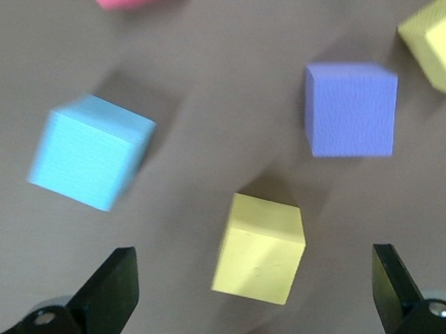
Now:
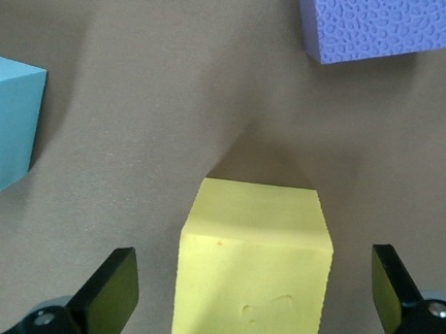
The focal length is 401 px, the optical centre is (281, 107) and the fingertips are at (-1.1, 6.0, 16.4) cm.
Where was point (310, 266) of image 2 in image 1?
[292, 251]
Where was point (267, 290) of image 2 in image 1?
[268, 261]
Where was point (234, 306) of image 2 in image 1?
[250, 267]
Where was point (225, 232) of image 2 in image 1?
[250, 228]
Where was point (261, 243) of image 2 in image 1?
[268, 237]
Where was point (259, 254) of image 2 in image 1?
[266, 242]
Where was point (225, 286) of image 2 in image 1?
[247, 256]
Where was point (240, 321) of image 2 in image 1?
[251, 275]
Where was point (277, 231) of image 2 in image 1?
[276, 231]
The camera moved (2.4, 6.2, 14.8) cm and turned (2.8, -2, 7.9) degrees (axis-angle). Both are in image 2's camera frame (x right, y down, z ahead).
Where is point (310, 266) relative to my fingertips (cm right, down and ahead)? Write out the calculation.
Match in image 1: (292, 251)
Lens distortion: small
Without the rotation = (292, 251) rotated by (-2.8, 2, -7.9) degrees = (328, 270)
Disparity in x = 328 - 310 = 18 px
Pixels from centre = 328 - 281 = 47 px
Depth = (focal length · move right - pixels from centre · move ahead) / disparity = (401 · 2.4 - 47 · 14.8) / 18 = (962.4 - 695.6) / 18 = 266.8 / 18 = 14.8 cm
Right of the camera = (x - centre x) · depth / focal length = (310 - 281) · 14.8 / 401 = 1.1 cm
Down from the camera = (y - centre y) · depth / focal length = (266 - 107) · 14.8 / 401 = 5.9 cm
Offset = (right, down, depth) - fingertips = (1.1, 5.9, 14.8) - (-1.1, 6.0, 16.4) = (2.2, -0.1, -1.6) cm
Between the fingers? maybe
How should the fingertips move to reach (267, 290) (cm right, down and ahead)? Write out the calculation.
Match in image 1: (268, 261)
Lens distortion: small
Without the rotation = (268, 261) rotated by (-2.8, 2, -7.9) degrees = (305, 283)
Disparity in x = 305 - 267 = 38 px
Pixels from centre = 305 - 281 = 24 px
Depth = (focal length · move right - pixels from centre · move ahead) / disparity = (401 · 2.4 - 24 · 14.8) / 38 = (962.4 - 355.2) / 38 = 607.2 / 38 = 16.0 cm
Right of the camera = (x - centre x) · depth / focal length = (267 - 281) · 16.0 / 401 = -0.6 cm
Down from the camera = (y - centre y) · depth / focal length = (290 - 107) · 16.0 / 401 = 7.3 cm
Offset = (right, down, depth) - fingertips = (-0.6, 7.3, 16.0) - (-1.1, 6.0, 16.4) = (0.5, 1.3, -0.4) cm
Between the fingers? maybe
